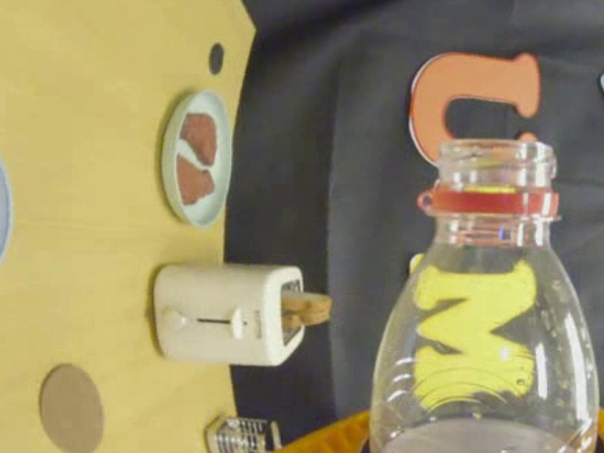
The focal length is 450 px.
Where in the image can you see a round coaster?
[69,409]

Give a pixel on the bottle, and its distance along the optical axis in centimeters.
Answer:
[481, 385], 8.7 centimeters

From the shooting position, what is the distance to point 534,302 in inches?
3.42

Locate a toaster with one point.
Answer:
(232, 315)

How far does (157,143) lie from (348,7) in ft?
1.883

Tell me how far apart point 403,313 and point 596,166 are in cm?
98.0

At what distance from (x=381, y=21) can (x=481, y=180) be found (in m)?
0.905

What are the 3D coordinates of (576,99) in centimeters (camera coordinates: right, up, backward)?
(59.2, 34.4, -84.8)

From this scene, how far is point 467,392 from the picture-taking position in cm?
8.8

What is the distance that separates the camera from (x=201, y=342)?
51.2 cm

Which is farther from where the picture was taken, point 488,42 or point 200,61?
point 488,42

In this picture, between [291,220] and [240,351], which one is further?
[291,220]

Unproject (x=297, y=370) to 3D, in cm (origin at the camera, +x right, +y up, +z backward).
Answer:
(-2.5, -30.9, -83.7)

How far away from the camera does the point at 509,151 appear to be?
89mm

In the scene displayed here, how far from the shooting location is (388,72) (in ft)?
2.802

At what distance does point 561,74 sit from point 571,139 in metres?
0.182

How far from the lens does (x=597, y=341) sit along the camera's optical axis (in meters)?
0.827

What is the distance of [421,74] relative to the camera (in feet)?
2.808

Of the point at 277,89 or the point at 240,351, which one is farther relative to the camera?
the point at 277,89

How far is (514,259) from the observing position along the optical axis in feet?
0.296
